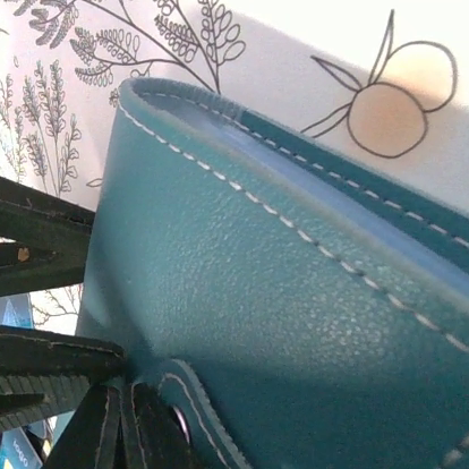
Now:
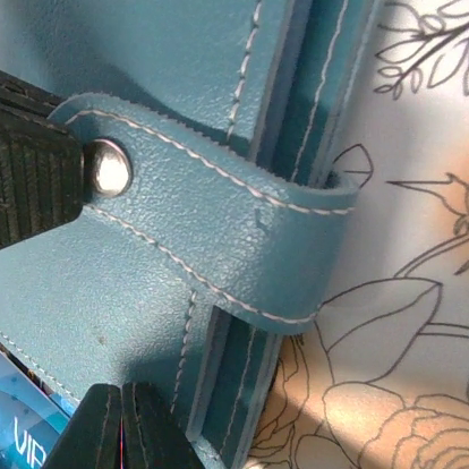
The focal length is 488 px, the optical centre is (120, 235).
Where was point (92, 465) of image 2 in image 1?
on the gripper
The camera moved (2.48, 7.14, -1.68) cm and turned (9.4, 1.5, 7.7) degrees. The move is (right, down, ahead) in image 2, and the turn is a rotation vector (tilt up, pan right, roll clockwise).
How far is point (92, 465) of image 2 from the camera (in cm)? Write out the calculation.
In image 1: it moves with the camera, so can't triangulate
Depth ≈ 6.2 cm
